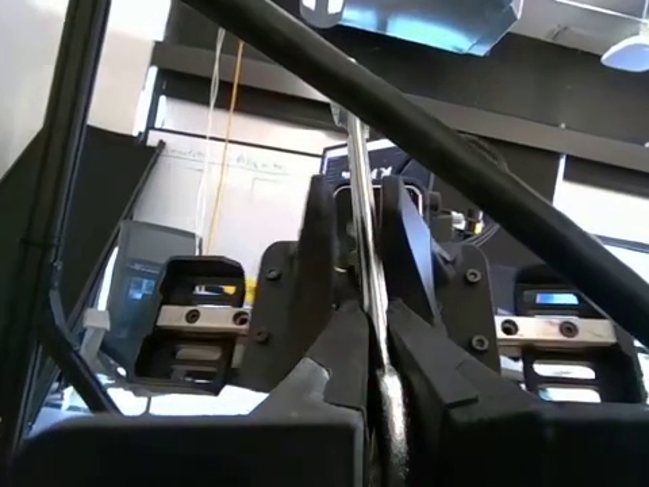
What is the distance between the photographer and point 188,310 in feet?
0.588

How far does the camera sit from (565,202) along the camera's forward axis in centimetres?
337.8

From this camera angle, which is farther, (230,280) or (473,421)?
(230,280)

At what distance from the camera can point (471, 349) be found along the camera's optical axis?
0.146 m

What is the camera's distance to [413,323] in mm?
89

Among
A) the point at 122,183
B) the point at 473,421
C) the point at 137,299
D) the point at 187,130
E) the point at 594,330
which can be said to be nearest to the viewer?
the point at 473,421

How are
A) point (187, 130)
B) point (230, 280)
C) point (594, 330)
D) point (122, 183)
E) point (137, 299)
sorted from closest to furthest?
point (594, 330) → point (230, 280) → point (137, 299) → point (122, 183) → point (187, 130)

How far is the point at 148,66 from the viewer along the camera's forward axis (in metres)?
3.174

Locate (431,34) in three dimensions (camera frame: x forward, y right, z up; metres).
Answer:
(2.969, 0.737, 1.430)

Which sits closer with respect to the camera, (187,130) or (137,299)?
(137,299)

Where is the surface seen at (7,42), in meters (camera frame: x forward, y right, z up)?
(2.648, -1.911, 1.210)

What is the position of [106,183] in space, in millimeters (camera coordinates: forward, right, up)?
(2648, -1316, 362)

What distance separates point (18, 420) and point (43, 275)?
17.6cm

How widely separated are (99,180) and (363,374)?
294.0 cm

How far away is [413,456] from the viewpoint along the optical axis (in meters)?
0.074

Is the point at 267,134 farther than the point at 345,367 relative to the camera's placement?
Yes

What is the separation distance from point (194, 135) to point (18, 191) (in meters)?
1.099

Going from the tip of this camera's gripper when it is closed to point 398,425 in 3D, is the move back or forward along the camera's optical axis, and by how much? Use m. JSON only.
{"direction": "back", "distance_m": 0.028}

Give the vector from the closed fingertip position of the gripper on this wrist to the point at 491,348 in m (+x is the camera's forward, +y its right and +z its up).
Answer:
(0.038, 0.044, -0.017)

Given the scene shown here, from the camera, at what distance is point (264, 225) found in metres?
2.936

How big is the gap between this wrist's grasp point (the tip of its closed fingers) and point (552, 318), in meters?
0.090

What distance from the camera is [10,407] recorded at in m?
0.515

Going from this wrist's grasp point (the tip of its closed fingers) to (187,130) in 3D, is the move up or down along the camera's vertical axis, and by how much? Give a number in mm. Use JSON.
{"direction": "up", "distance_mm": 816}

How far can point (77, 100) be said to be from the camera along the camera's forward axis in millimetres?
511

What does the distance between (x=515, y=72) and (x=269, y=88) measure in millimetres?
1909

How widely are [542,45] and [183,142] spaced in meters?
2.867

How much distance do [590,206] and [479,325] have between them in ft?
12.571
